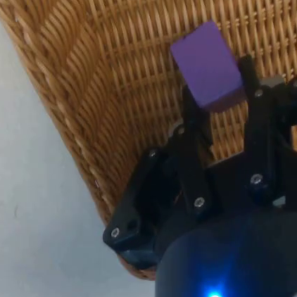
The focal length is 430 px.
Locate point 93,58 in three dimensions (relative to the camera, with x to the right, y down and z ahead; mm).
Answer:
(-33, -54, 259)

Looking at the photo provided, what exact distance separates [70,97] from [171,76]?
0.251 feet

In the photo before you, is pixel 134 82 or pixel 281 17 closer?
pixel 281 17

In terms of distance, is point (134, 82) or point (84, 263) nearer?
point (134, 82)

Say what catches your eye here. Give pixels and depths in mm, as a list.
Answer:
- purple block (208, 66): 236 mm

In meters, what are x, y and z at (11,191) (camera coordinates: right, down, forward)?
(-0.112, 0.035, 0.355)

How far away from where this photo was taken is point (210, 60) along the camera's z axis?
9.30 inches

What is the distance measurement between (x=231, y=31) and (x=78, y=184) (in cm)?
17.2

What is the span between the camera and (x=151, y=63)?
0.907ft

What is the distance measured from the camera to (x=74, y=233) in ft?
1.270

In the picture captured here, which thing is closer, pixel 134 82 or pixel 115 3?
pixel 115 3

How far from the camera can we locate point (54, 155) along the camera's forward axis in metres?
0.334

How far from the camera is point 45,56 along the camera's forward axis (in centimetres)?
21.7

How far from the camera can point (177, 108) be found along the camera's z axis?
293mm

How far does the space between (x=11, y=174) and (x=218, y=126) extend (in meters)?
0.168

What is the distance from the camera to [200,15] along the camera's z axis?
0.260 m

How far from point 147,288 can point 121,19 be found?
0.934 ft

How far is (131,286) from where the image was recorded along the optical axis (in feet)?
1.434
